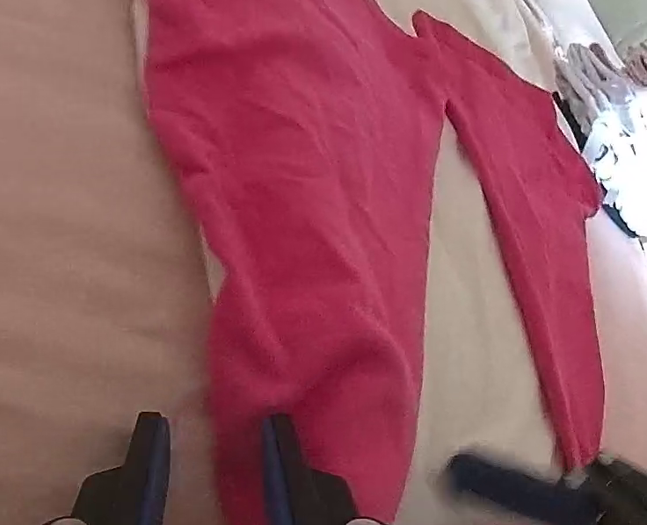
Q: Of the surface at (596, 259) and the surface at (101, 232), which sits deeper in the scene?
A: The surface at (596, 259).
Q: nearer the camera? the surface at (89, 88) or the surface at (346, 59)
A: The surface at (89, 88).
Q: Between the surface at (397, 22) and the surface at (60, 202), what's closest to the camera?
A: The surface at (60, 202).
Q: What's the distance from my viewpoint to the surface at (553, 155)?
A: 43.8 centimetres.
